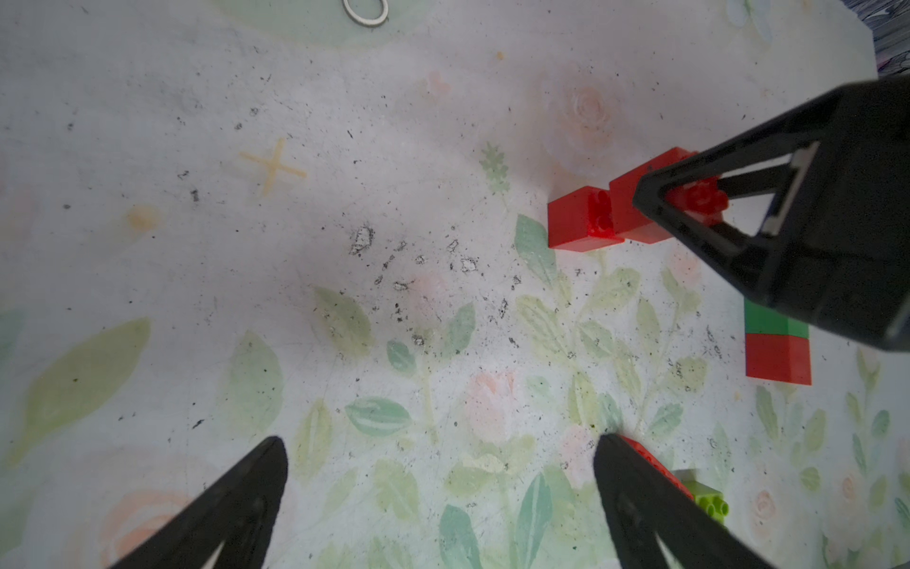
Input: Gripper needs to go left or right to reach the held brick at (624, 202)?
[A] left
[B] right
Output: B
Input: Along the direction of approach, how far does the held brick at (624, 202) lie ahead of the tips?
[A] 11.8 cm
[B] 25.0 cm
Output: A
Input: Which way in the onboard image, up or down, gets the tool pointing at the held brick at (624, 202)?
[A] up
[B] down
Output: A
